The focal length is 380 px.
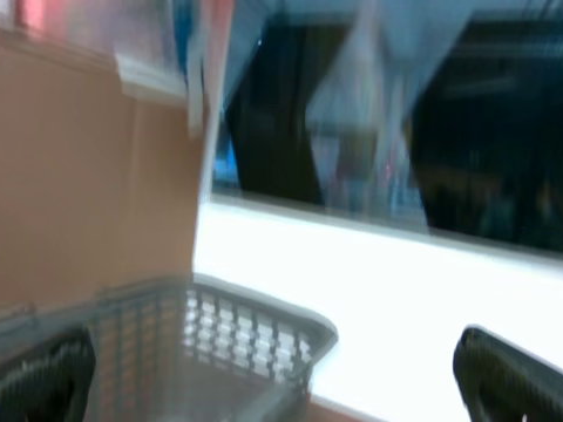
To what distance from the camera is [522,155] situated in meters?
0.69

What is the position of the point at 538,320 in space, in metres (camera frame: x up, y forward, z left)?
(-0.189, 0.661, -0.443)

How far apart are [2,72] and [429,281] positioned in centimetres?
74.9

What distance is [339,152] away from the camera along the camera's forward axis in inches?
32.13

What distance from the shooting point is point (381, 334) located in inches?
30.07

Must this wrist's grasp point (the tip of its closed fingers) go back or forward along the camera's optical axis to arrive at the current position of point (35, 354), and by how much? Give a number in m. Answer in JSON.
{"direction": "back", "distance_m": 0.022}

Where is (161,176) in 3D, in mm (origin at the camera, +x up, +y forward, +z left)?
(70, 760, 242)

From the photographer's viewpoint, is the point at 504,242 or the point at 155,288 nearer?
the point at 155,288

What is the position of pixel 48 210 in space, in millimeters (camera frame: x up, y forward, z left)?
(1, 550, 344)

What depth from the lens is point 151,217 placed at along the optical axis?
0.76 metres

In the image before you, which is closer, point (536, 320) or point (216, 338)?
point (216, 338)

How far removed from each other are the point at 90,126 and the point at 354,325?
2.012ft

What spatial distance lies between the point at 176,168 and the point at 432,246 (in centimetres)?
53.6

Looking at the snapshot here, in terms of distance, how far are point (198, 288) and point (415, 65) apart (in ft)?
1.93

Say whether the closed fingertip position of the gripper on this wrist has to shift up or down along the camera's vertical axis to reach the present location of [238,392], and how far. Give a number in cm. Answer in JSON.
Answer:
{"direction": "down", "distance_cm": 23.8}

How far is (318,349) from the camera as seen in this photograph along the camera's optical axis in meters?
0.42

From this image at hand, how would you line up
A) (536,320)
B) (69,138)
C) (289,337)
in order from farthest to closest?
(536,320), (69,138), (289,337)

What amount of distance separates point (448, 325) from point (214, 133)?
0.65 meters

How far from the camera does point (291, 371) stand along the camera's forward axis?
0.37m

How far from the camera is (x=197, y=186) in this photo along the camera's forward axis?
0.88 meters

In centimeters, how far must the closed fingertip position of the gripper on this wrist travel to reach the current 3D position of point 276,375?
48.2

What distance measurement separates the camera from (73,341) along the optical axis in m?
0.09

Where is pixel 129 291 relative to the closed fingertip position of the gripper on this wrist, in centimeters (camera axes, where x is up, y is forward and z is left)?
(-7.9, 43.3, 21.0)

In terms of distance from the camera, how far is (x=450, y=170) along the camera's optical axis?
2.412 feet

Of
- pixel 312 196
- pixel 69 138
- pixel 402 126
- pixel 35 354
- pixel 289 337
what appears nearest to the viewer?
pixel 35 354

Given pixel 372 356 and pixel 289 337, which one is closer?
pixel 289 337

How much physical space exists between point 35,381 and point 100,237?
0.63m
